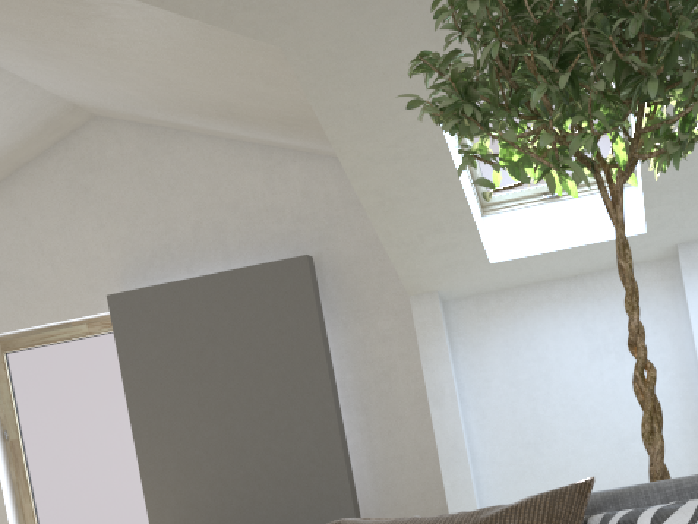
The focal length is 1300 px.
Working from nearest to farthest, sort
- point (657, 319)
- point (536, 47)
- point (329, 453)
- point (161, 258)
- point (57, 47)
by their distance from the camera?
point (536, 47)
point (57, 47)
point (657, 319)
point (329, 453)
point (161, 258)

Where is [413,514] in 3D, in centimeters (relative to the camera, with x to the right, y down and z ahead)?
(49, 194, 989)

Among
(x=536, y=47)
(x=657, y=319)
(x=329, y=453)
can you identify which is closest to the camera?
(x=536, y=47)

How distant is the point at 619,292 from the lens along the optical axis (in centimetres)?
888

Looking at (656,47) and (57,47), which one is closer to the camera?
(656,47)

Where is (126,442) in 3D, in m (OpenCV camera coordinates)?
(-1.81, 1.47, 10.63)

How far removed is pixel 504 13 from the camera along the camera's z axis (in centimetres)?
277

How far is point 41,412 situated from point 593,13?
29.0ft

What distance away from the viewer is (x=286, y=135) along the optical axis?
9.58m

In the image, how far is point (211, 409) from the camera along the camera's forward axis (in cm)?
996

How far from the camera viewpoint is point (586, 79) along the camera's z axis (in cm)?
268

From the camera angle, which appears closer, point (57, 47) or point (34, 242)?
point (57, 47)

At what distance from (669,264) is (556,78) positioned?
6.40 m

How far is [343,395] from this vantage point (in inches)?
397

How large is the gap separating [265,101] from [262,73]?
93 cm

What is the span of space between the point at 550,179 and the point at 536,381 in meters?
6.08

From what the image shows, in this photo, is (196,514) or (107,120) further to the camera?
(107,120)

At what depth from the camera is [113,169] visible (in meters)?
10.6

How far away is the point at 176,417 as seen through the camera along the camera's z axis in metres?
10.0

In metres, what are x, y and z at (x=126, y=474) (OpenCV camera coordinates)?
(-1.81, 1.73, 10.61)

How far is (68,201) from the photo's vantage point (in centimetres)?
1068

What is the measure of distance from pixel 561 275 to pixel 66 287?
4066 millimetres

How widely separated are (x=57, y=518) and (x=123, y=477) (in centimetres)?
66
